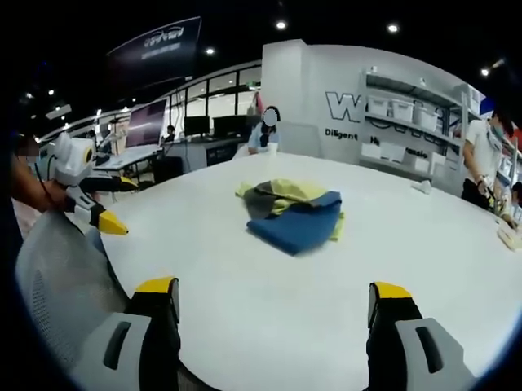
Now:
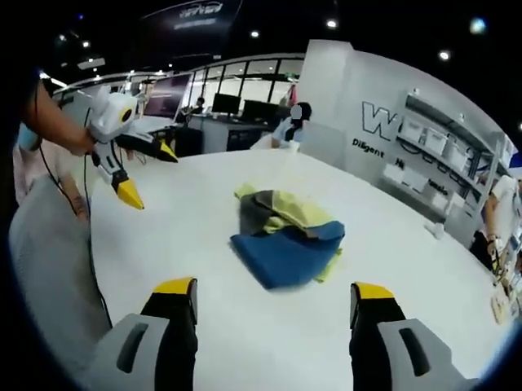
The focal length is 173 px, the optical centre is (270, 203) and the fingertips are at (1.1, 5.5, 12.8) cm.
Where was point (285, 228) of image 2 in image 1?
[291, 206]
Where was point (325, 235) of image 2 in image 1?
[326, 201]
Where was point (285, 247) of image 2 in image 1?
[295, 219]
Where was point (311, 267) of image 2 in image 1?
[323, 229]
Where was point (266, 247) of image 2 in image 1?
[280, 223]
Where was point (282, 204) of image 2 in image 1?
[282, 188]
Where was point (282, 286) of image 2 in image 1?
[304, 250]
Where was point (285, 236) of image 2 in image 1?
[293, 212]
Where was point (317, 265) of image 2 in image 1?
[328, 227]
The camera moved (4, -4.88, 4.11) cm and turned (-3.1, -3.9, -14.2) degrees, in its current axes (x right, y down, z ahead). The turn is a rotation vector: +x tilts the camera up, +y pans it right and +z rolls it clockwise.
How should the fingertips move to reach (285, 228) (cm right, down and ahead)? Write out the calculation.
In image 1: (291, 206)
Lens distortion: small
Corrected for the turn = (291, 206) rotated by (3.1, 3.9, 14.2) degrees = (303, 203)
Parallax in y = 203 − 228 = -25 px
Pixels from centre = 203 − 203 = 0 px
Depth = (focal length × move down − pixels from centre × move ahead) ÷ parallax = (173 × (-4.88) − 0 × 4.11) ÷ (-25) = (-844.24 − 0) ÷ (-25) = -844.24 ÷ (-25) = 33.8 cm
Right of the camera = (x − centre x) × depth ÷ focal length = (285 − 270) × 33.8 ÷ 173 = 2.9 cm
Down from the camera = (y − centre y) × depth ÷ focal length = (228 − 203) × 33.8 ÷ 173 = 4.9 cm
Offset = (right, down, depth) − fingertips = (2.9, 4.9, 33.8) − (1.1, 5.5, 12.8) = (1.8, -0.6, 21.0) cm
Would closing now pinch that exact spot? no
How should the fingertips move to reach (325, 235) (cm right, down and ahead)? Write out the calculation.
In image 1: (326, 201)
Lens distortion: small
Corrected for the turn = (326, 201) rotated by (3.1, 3.9, 14.2) degrees = (339, 207)
Parallax in y = 207 − 235 = -28 px
Pixels from centre = 207 − 203 = 4 px
Depth = (focal length × move down − pixels from centre × move ahead) ÷ parallax = (173 × (-4.88) − 4 × 4.11) ÷ (-28) = (-844.24 − 16.44) ÷ (-28) = -860.68 ÷ (-28) = 30.7 cm
Right of the camera ≈ 10.1 cm
Down from the camera ≈ 5.8 cm
Offset = (right, down, depth) − fingertips = (10.1, 5.8, 30.7) − (1.1, 5.5, 12.8) = (9.0, 0.3, 17.9) cm
Would closing now pinch that exact spot? no
